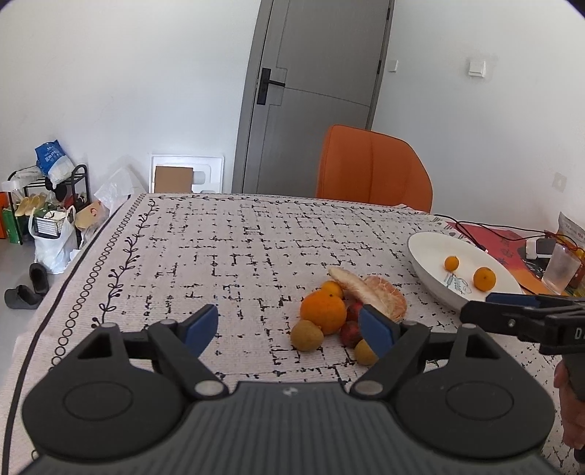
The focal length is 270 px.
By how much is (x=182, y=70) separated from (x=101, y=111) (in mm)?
576

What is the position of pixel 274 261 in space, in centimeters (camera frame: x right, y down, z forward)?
(-1.9, 2.1, 32.9)

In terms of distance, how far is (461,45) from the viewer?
0.854 m

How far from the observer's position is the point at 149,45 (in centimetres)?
112.8

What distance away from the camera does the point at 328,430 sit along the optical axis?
1.80 inches

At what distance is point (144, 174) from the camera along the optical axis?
1520mm

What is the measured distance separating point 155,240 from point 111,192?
1.326 metres

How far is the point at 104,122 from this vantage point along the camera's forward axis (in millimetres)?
1277

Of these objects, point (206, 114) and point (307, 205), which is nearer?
point (307, 205)

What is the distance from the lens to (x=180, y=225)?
1.217 feet

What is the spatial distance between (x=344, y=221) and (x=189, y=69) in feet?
4.751

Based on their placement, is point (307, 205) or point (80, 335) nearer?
point (80, 335)

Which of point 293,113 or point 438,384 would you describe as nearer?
point 438,384

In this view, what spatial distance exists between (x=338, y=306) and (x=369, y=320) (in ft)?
0.362

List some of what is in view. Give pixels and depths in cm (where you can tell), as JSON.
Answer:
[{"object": "plastic cup", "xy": [559, 268]}, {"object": "white plate", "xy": [427, 251], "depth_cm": 38.9}, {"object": "orange chair", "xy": [373, 168], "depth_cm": 87.7}]

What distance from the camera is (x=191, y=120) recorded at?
56.97 inches

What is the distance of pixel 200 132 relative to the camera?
1.498 metres

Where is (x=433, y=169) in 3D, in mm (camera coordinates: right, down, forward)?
(729, -375, 1203)
